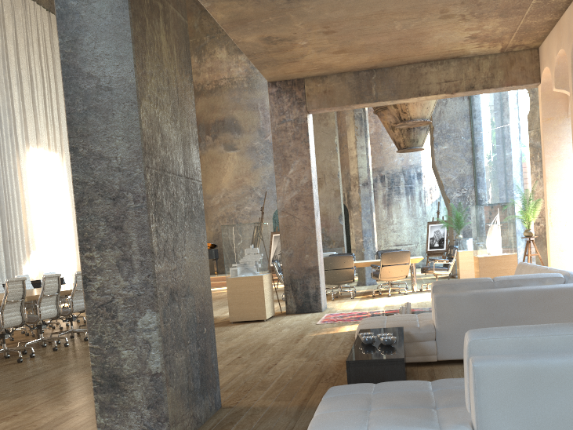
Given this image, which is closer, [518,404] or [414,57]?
[518,404]

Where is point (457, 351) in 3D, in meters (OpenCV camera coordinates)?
(1.46, 1.16, 5.82)

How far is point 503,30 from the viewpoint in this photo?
390 inches

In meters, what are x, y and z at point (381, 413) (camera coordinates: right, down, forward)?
(0.41, 0.86, 2.92)

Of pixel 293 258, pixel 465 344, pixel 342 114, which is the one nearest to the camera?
pixel 465 344

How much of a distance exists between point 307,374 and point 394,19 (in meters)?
5.03

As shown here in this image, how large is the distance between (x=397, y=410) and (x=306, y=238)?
8550mm

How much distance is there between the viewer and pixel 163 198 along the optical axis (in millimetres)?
4129

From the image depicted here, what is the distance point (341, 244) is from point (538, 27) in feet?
30.5

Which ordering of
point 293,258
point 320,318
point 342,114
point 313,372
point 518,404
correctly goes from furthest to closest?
point 342,114 → point 293,258 → point 320,318 → point 313,372 → point 518,404

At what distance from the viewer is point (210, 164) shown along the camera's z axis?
25.8 meters

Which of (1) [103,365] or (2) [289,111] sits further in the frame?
(2) [289,111]

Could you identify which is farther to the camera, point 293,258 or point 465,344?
point 293,258

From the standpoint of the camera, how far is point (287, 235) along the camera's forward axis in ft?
37.8

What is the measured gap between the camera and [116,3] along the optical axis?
394 cm

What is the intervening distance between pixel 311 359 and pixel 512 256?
5.44 meters

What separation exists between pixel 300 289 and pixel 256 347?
365 cm

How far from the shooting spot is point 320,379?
565 cm

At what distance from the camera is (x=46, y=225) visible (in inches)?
766

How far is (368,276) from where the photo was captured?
17.3m

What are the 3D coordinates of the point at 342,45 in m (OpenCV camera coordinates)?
(0.77, -2.33, 9.93)

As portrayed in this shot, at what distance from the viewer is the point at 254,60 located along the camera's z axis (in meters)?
10.3

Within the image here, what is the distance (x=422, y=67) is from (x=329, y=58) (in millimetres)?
1675
